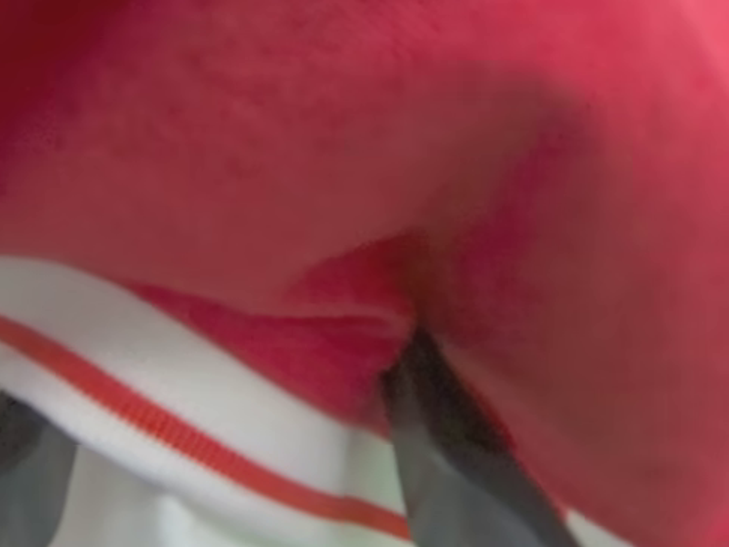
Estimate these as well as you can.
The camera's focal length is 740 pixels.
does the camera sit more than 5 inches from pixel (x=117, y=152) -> no
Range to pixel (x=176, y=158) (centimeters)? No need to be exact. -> 7
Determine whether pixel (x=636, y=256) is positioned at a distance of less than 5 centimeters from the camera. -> no
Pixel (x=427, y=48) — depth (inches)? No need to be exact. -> 3
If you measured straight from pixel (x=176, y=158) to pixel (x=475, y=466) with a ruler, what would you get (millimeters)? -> 45
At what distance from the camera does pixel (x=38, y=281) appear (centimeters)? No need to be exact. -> 8
